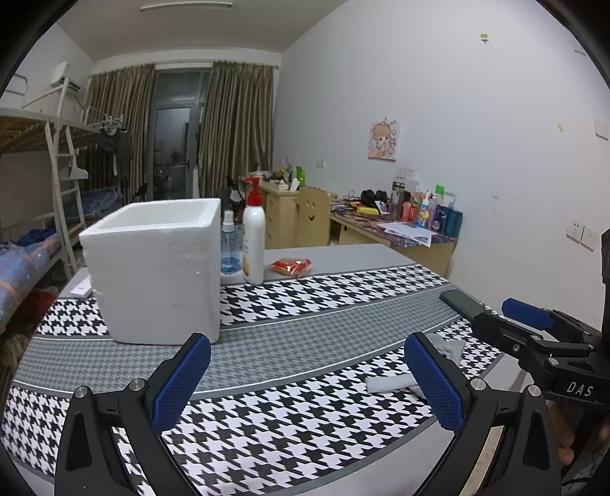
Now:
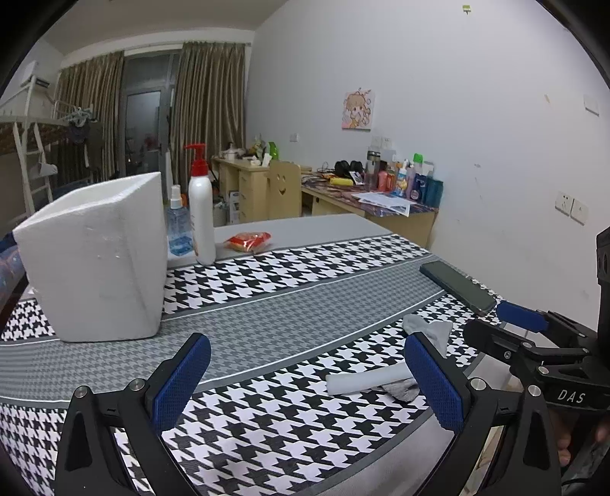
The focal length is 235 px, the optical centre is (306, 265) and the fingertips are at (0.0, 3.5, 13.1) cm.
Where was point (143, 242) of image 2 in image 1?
[215, 261]
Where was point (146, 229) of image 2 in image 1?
[214, 250]
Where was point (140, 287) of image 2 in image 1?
[211, 300]
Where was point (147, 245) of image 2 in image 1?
[214, 264]
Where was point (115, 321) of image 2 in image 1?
[179, 327]
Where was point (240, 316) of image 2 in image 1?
[291, 330]
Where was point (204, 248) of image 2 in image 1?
[255, 270]
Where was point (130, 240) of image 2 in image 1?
[211, 260]
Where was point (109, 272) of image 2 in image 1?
[186, 285]
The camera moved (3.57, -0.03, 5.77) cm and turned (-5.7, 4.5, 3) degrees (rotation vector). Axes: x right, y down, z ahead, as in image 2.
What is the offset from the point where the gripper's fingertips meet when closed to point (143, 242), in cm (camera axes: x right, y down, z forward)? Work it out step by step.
Match in image 1: (215, 261)
Lens distortion: too large to triangulate
Estimated depth ≈ 19.6 cm
Right of the camera ≈ -16.6 cm
Down from the camera ≈ -2.4 cm
From the fingertips = (right, down, depth) − fingertips = (-16.6, -2.4, 19.6) − (0.0, 3.5, 13.1) = (-16.6, -5.9, 6.5) cm
Is that point where the fingertips would close? no
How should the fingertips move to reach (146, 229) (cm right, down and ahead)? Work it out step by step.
Match in image 1: (214, 250)
Lens distortion: too large to triangulate
Estimated depth ≈ 20.8 cm
Right of the camera ≈ -17.2 cm
Down from the camera ≈ -3.9 cm
From the fingertips = (right, down, depth) − fingertips = (-17.2, -3.9, 20.8) − (0.0, 3.5, 13.1) = (-17.2, -7.4, 7.7) cm
Is that point where the fingertips would close? no
